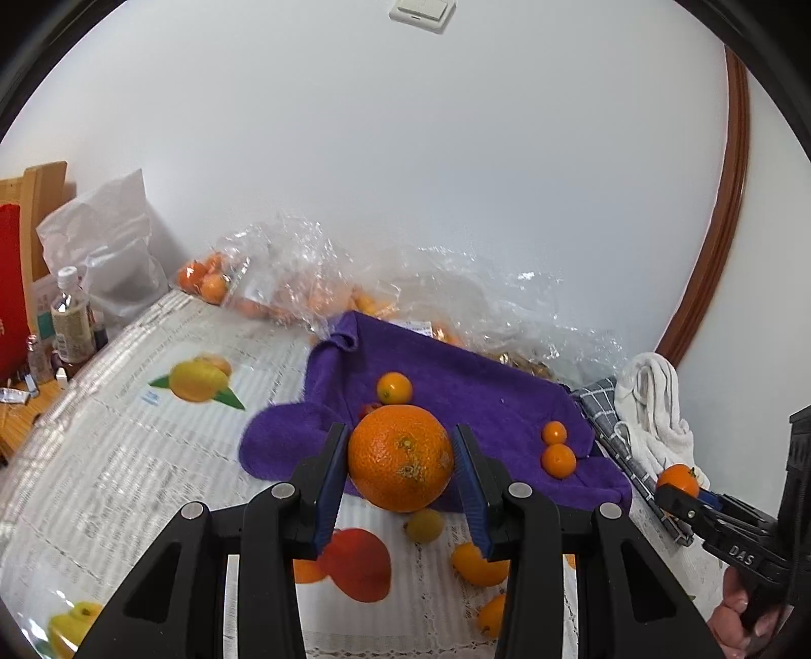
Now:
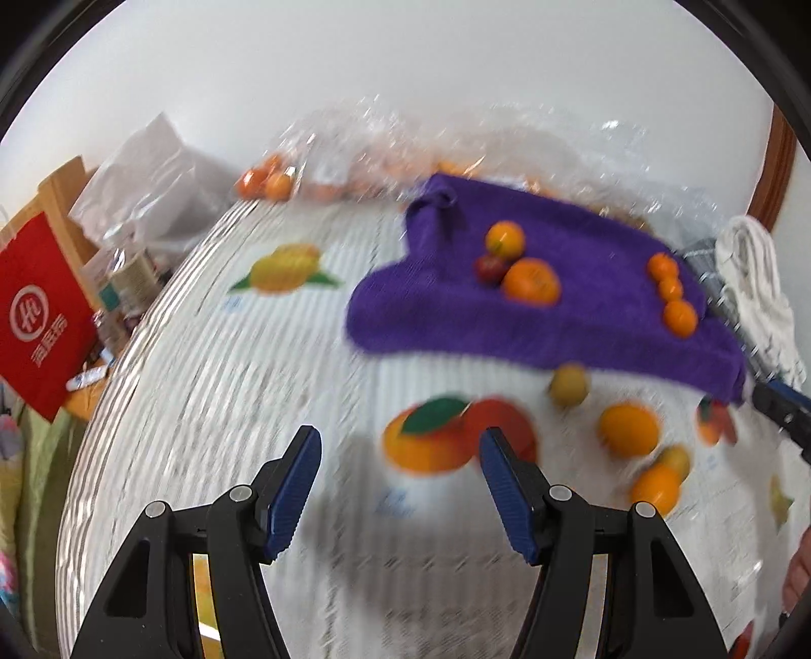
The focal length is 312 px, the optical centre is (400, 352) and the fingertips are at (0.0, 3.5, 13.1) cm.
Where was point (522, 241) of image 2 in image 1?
[409, 392]
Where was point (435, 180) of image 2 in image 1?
[346, 320]
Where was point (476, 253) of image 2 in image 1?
[366, 396]
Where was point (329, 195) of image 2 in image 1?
[253, 312]
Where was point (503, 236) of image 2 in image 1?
[391, 388]
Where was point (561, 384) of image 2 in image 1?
[415, 525]
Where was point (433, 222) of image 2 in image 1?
[332, 365]
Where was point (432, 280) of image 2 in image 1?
[315, 425]
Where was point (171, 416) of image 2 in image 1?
[87, 482]
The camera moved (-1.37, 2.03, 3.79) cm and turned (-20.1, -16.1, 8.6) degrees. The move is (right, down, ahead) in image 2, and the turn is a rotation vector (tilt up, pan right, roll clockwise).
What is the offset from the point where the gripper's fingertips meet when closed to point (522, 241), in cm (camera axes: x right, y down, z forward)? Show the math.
Match in image 1: (409, 392)
Lens distortion: too large to triangulate
Depth by eye ≈ 23.3 cm
Right of the camera ≈ 10.1 cm
Down from the camera ≈ -9.2 cm
From the fingertips = (right, down, depth) - fingertips = (10.1, -9.2, 23.3) - (0.0, 3.5, 13.1) = (10.1, -12.7, 10.2) cm
If I closed now, would that point be between the fingertips? no
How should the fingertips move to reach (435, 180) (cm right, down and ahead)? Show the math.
Match in image 1: (346, 320)
Lens distortion: too large to triangulate
Depth by eye ≈ 26.9 cm
Right of the camera ≈ 3.4 cm
Down from the camera ≈ -16.6 cm
From the fingertips = (right, down, depth) - fingertips = (3.4, -16.6, 26.9) - (0.0, 3.5, 13.1) = (3.4, -20.1, 13.8) cm
If I closed now, would that point be between the fingertips? no
